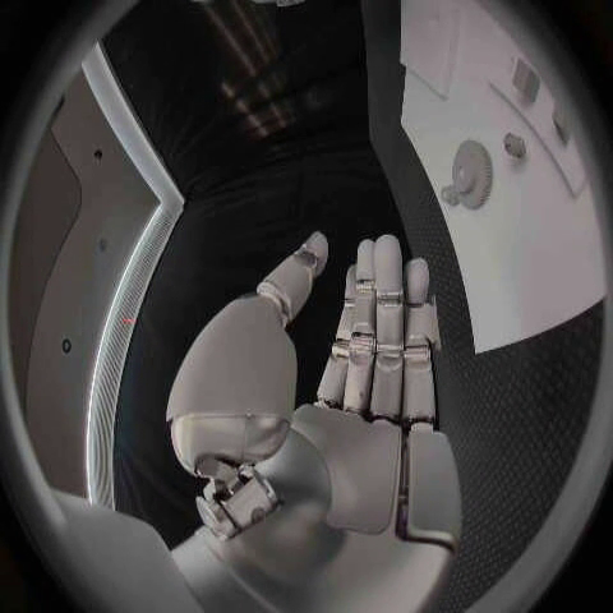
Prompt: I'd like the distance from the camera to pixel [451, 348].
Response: It's about 21.2 cm away.

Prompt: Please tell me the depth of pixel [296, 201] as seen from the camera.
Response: Roughly 93.7 cm.

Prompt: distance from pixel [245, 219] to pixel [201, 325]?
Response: Around 58.6 cm, point to point.

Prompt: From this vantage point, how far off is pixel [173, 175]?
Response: Looks like 121.8 cm.

